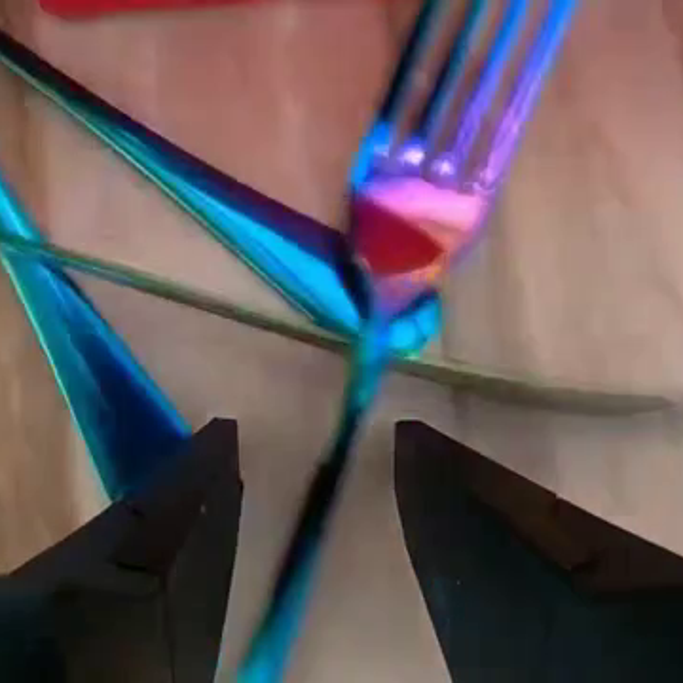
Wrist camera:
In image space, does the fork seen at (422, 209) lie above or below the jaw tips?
Above.
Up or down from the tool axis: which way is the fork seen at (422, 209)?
up
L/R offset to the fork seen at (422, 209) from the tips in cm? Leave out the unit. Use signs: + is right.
+1.7
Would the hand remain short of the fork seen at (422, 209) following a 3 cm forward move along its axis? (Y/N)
N.
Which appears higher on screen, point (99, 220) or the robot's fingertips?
Point (99, 220).
